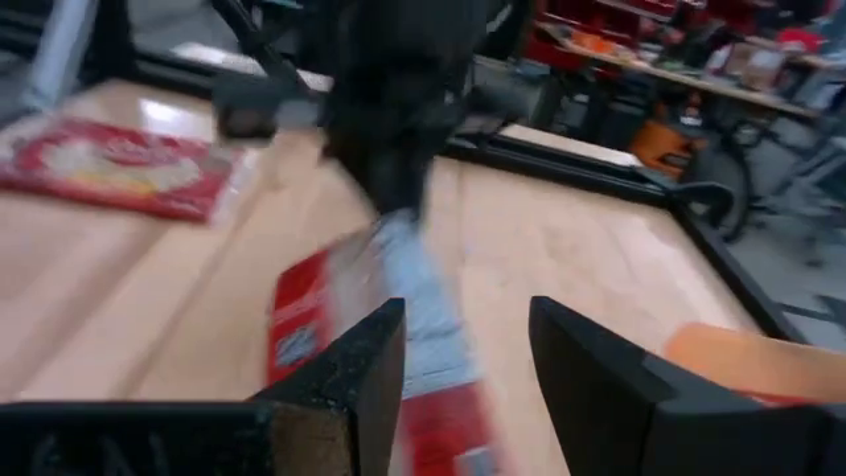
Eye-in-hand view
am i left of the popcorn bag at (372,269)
no
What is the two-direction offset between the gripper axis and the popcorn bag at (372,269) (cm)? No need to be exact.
The gripper should go 4cm left and 3cm down.
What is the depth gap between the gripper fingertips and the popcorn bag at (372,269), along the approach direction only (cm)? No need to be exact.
The popcorn bag at (372,269) is 9cm ahead.
